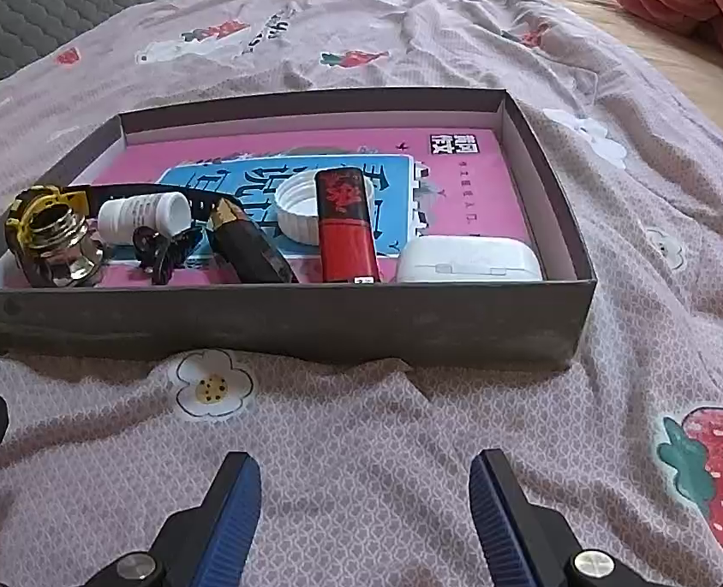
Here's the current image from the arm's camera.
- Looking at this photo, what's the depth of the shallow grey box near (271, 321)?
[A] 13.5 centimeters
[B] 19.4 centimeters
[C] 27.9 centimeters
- [B] 19.4 centimeters
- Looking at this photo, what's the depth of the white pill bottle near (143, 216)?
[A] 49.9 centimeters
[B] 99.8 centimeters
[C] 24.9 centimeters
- [C] 24.9 centimeters
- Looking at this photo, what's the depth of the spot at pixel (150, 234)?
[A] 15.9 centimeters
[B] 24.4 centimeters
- [B] 24.4 centimeters
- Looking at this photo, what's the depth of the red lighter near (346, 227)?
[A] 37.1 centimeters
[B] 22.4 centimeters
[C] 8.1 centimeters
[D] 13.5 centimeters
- [B] 22.4 centimeters
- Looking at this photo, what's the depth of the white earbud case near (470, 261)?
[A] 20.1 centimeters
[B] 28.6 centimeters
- [A] 20.1 centimeters
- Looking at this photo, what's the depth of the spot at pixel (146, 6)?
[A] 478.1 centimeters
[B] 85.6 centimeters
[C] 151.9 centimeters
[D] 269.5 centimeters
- [B] 85.6 centimeters
